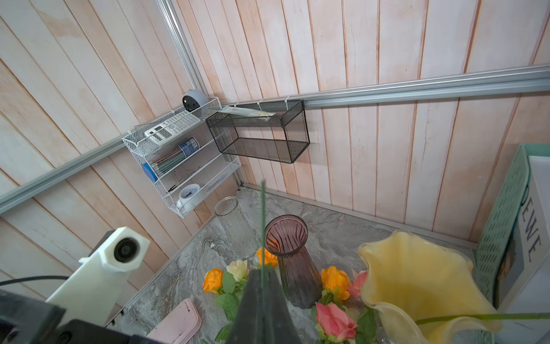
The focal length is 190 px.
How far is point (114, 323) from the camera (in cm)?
60.9
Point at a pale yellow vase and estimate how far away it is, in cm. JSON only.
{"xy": [416, 283], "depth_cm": 31.0}
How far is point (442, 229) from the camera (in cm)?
53.4
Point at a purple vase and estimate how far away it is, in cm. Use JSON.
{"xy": [290, 261], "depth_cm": 41.4}
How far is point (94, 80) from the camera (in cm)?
54.8
